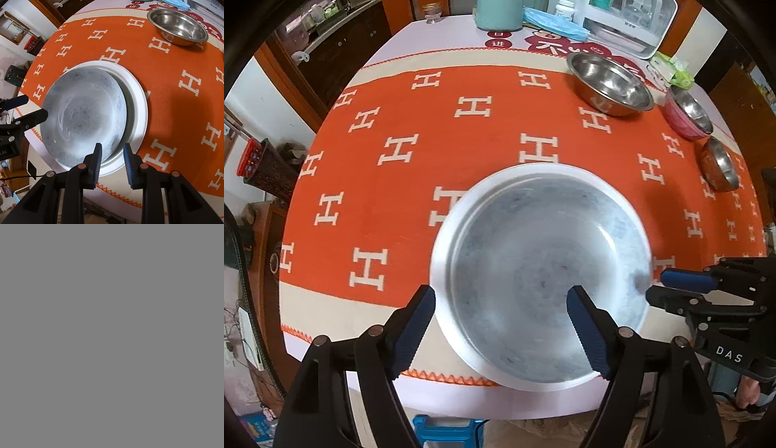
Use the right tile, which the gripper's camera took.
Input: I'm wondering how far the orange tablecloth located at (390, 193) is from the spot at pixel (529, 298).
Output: about 7 inches
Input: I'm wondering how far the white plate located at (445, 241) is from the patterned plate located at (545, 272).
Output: about 4 inches
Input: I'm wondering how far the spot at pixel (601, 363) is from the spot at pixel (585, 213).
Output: about 6 inches
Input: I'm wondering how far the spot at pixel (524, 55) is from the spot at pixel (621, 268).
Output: about 16 inches
